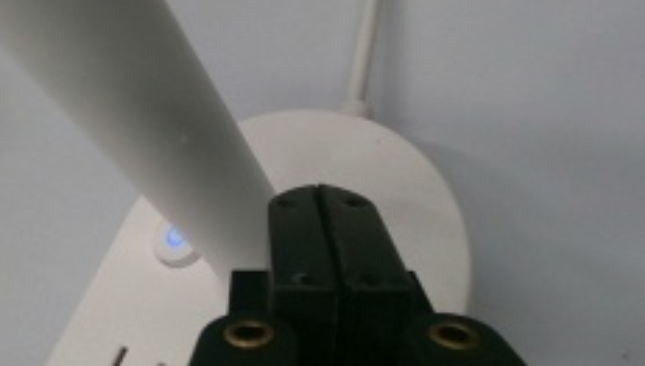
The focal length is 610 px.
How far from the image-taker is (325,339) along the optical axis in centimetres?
7.3

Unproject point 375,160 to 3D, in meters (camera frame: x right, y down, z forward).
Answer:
(0.013, -0.006, 0.164)

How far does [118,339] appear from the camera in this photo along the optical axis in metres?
0.151

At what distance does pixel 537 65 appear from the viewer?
0.200m

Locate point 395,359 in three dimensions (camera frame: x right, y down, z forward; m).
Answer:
(0.009, 0.021, 0.075)

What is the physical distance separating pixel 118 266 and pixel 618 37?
6.50 inches

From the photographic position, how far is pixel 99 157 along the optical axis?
22.3 cm

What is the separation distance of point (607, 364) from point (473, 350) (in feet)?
0.338

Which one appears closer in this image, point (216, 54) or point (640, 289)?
point (640, 289)

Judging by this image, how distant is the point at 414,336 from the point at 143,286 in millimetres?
105

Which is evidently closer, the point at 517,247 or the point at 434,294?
the point at 434,294

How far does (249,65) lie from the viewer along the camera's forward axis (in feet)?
0.751

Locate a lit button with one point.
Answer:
(174, 241)

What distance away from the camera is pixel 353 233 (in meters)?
0.086

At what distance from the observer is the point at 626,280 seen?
16.3 centimetres

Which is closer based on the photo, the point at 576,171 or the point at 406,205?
the point at 406,205

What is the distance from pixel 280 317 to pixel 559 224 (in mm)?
123

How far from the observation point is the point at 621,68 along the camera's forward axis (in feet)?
0.633
